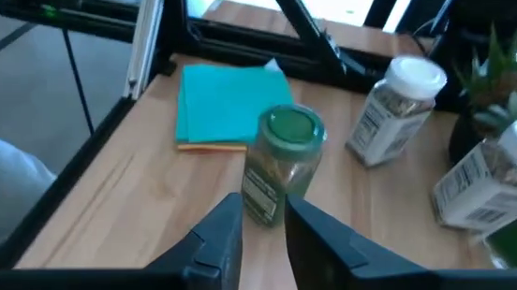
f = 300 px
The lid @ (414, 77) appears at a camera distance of 24.6cm.
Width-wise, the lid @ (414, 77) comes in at 4.4cm.
